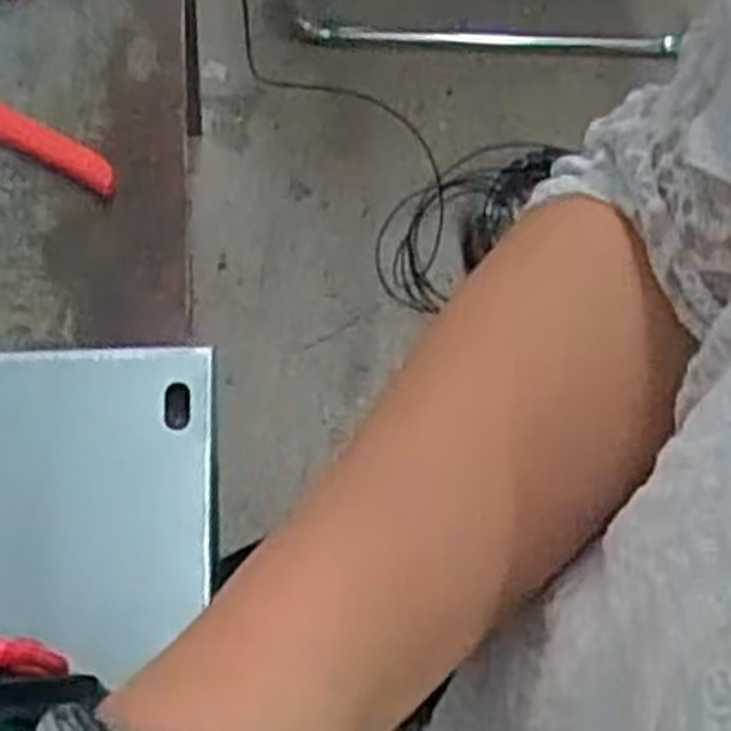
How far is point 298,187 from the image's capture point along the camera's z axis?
1.298 m

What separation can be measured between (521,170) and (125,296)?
0.876m

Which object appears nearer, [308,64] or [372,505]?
[372,505]

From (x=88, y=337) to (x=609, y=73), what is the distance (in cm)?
119.3

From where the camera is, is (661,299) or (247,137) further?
(247,137)

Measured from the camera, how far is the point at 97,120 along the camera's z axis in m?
0.482

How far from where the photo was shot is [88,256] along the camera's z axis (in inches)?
18.11

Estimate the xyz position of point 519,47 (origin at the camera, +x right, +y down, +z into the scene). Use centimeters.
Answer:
(21.3, -43.9, 143.4)

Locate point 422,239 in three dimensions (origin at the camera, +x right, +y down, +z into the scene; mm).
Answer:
(64, -144, 1194)

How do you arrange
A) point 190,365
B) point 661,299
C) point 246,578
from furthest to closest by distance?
point 190,365 → point 661,299 → point 246,578

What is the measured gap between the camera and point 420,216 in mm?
1218

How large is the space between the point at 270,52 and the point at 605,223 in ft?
3.964

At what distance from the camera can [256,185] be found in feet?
4.220

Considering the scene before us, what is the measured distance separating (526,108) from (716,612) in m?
1.328

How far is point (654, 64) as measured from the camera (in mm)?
1499

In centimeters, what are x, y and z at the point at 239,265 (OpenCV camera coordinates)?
(-14.9, -11.9, 124.2)

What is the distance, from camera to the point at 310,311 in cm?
123.6

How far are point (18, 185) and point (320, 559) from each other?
0.967 feet

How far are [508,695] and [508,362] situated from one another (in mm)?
90

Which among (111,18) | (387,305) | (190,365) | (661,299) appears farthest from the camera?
(387,305)

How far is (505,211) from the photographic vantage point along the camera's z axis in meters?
1.222

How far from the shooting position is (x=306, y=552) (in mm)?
241

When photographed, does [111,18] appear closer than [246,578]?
No
